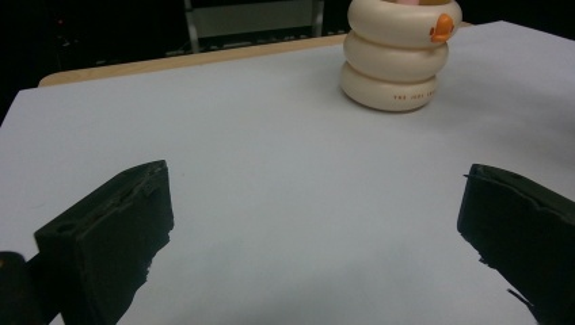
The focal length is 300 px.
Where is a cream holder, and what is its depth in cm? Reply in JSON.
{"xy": [396, 50], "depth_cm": 26.4}
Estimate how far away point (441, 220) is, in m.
0.199
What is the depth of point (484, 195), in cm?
7.9
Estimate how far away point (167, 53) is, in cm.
168.9
